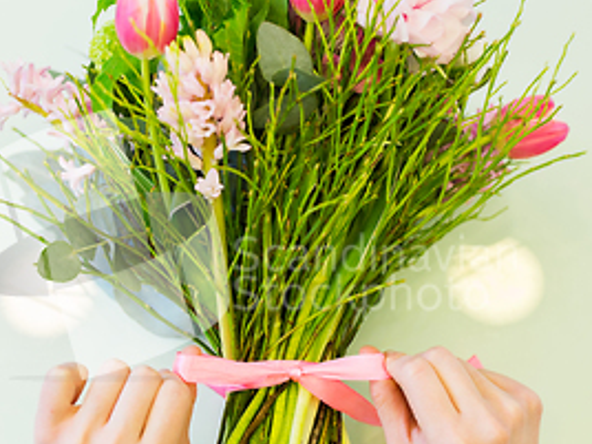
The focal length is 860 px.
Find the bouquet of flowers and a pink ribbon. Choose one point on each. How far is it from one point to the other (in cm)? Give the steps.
Bouquet of flowers: pixel (272, 199), depth ~ 49.9 cm
Pink ribbon: pixel (294, 372), depth ~ 50.9 cm
Gap in the image plane ~ 10.3 cm
Depth gap = 50.9 - 49.9 = 1.0 cm
Distance = sqrt(gap in the image plane**2 + depth gap**2) = sqrt(10.3**2 + 1.0**2) = 10.3 cm
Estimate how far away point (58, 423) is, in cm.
50.4
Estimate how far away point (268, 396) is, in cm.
52.4
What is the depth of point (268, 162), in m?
0.478
